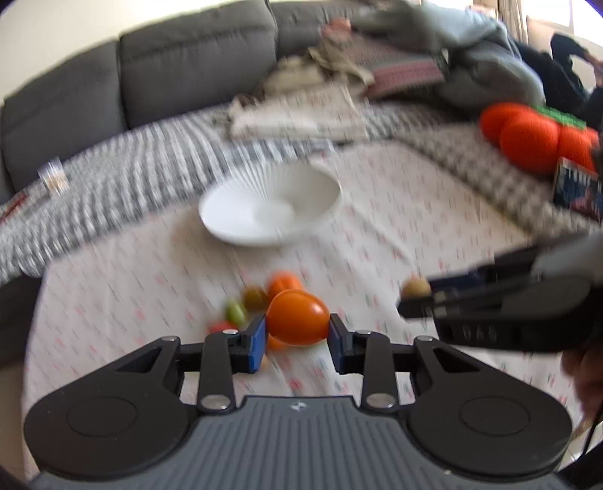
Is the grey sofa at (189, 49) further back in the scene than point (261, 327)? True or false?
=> True
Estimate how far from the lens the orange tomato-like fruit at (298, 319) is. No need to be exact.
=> 5 inches
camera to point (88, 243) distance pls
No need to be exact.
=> 17 inches
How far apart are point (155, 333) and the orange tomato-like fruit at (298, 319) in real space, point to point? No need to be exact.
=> 10 inches
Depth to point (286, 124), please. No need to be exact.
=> 22 inches
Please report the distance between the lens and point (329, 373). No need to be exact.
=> 10 inches
